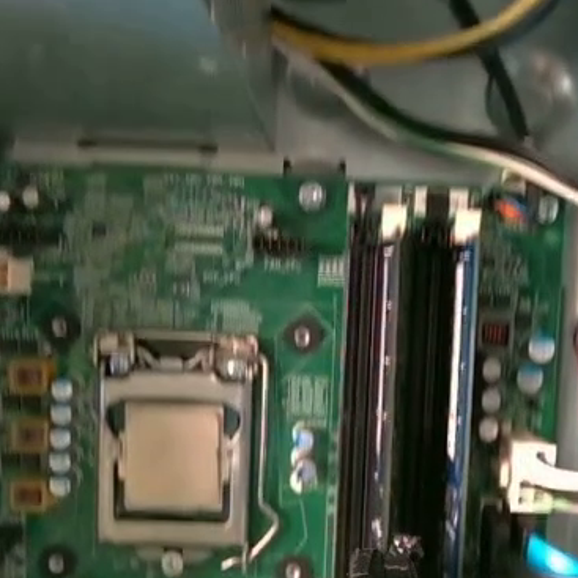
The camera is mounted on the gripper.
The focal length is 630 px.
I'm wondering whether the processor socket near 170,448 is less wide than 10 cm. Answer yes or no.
yes
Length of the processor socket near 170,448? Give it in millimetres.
about 67 mm
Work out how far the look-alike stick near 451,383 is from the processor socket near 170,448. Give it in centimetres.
about 8.7 cm
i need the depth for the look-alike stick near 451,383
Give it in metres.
about 0.178 m
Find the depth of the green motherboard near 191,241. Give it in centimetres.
about 19.4 cm
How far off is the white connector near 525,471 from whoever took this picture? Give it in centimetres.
about 17.5 cm
